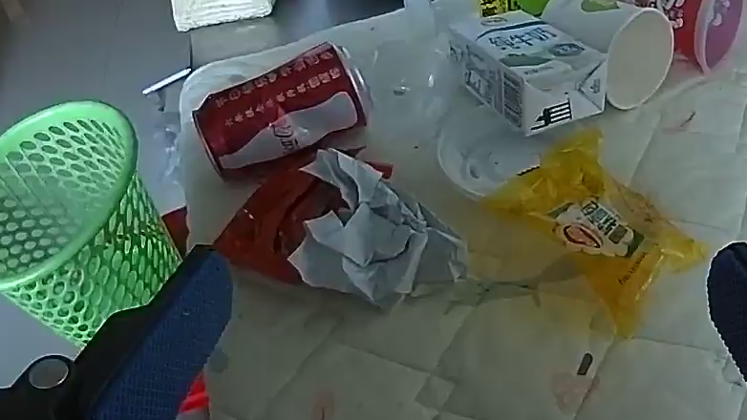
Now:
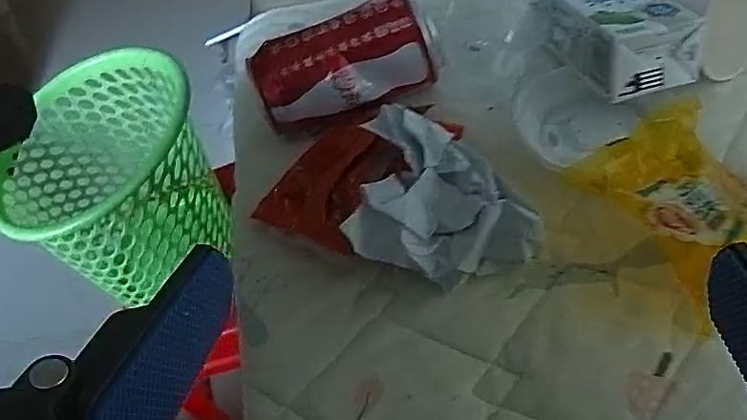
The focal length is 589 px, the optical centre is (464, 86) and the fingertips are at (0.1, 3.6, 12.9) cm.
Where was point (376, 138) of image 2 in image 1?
[315, 180]
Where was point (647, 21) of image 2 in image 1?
[553, 61]
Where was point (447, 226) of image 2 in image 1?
[382, 253]
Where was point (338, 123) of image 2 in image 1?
[279, 168]
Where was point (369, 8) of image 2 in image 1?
[302, 60]
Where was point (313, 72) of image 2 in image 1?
[255, 122]
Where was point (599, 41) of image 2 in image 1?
[510, 82]
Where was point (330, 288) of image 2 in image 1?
[282, 316]
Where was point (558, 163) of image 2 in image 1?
[477, 193]
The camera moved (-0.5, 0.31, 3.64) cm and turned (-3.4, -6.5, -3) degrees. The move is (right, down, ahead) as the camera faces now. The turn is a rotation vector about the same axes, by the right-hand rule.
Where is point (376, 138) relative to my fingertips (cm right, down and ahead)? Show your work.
Same point in image 1: (315, 180)
Lens distortion: small
Without the rotation = (315, 180) rotated by (3.4, 6.5, 3) degrees = (382, 137)
Parallax in x = 382 - 376 = 6 px, too small to triangulate
Depth by eye ≈ 30.7 cm
Right of the camera = (x - centre x) * depth / focal length = (376 - 464) * 30.7 / 589 = -4.6 cm
Down from the camera = (y - centre y) * depth / focal length = (138 - 86) * 30.7 / 589 = 2.7 cm
From the fingertips = (right, down, depth) - fingertips = (-4.6, 2.7, 30.7) - (0.1, 3.6, 12.9) = (-4.7, -0.9, 17.8) cm
Between the fingers? no
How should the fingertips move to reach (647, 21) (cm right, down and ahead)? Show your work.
Same point in image 1: (553, 61)
Lens distortion: too large to triangulate
Depth by eye ≈ 31.4 cm
Right of the camera ≈ 10.1 cm
Down from the camera ≈ -3.6 cm
From the fingertips = (right, down, depth) - fingertips = (10.1, -3.6, 31.4) - (0.1, 3.6, 12.9) = (10.0, -7.2, 18.5) cm
Between the fingers? no
